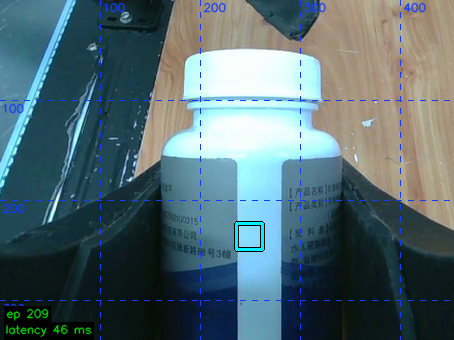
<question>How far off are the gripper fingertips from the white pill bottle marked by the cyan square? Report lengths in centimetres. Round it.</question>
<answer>~6 centimeters</answer>
